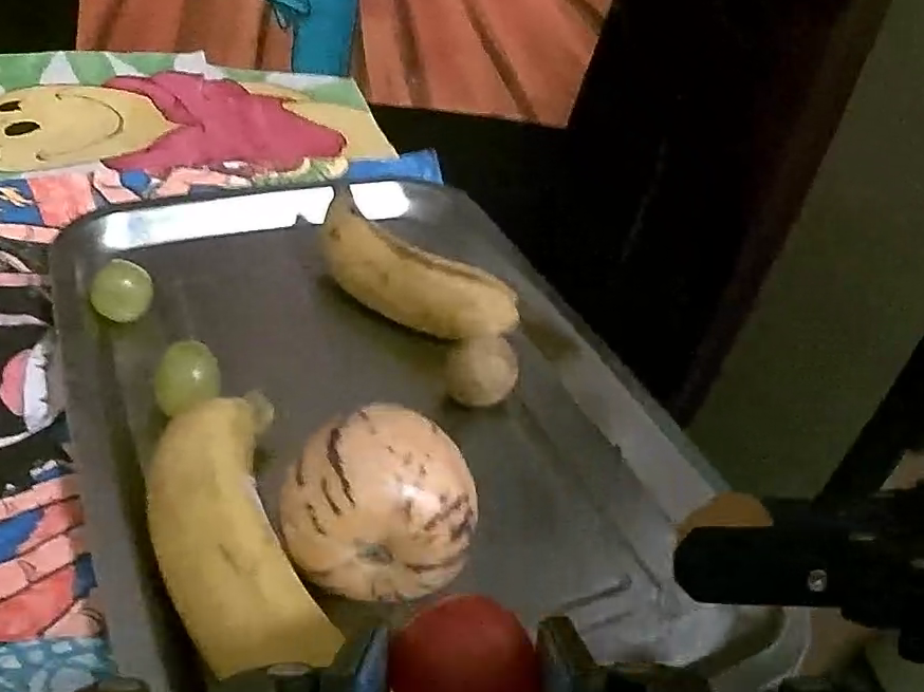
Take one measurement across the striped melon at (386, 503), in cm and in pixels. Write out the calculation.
Physical size ≈ 5.3 cm
Edge pixels: (278, 503), (477, 503)
Size in pixels = 477 − 278 = 199 px
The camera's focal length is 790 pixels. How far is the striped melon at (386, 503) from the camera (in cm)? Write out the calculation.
Depth = focal length × physical size / size in pixels = 790 × 5.3 / 199 = 21.0 cm
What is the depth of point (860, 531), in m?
0.162
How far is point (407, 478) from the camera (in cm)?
19.9
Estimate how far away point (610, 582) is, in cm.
25.2
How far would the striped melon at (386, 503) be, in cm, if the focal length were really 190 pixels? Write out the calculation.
Depth = focal length × physical size / size in pixels = 190 × 5.3 / 199 = 5.1 cm
